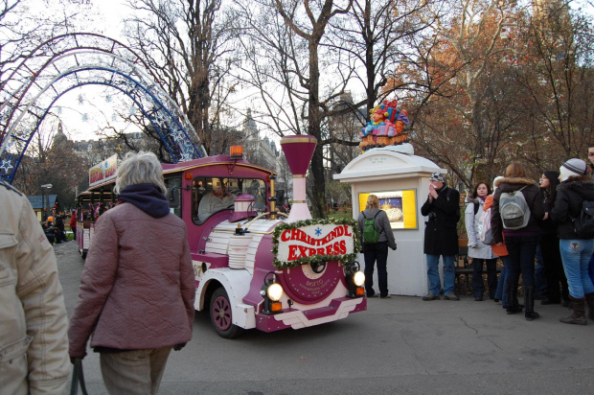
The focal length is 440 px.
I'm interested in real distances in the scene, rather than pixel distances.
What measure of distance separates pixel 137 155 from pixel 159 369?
4.22 ft

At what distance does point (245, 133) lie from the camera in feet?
58.1

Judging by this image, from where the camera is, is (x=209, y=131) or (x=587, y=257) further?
(x=209, y=131)

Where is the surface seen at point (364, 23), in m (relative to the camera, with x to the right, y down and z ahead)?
(1.98, -5.10, 12.90)

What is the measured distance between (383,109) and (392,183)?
1.50 meters

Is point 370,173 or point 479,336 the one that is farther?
point 370,173

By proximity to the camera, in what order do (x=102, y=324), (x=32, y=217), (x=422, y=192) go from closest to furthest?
(x=32, y=217) < (x=102, y=324) < (x=422, y=192)

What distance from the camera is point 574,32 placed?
8484mm

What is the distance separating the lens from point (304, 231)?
16.9 ft

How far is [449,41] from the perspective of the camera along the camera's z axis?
70.3ft

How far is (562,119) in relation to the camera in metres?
9.49

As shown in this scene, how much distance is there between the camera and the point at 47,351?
5.53 ft

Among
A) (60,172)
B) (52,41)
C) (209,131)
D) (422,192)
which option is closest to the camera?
(422,192)

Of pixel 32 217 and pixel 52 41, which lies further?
pixel 52 41

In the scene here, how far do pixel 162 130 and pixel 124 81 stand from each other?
2.23 metres

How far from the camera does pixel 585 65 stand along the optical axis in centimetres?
879

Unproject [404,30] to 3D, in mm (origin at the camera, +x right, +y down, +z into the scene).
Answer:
(3097, -4804, 12648)

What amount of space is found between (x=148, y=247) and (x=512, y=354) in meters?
4.05

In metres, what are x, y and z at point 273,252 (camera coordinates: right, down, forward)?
(-0.26, 0.61, 4.89)

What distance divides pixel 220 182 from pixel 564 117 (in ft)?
24.3

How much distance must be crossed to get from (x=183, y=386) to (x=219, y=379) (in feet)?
1.14

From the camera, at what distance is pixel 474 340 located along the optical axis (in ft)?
16.8

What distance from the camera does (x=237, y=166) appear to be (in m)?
6.87
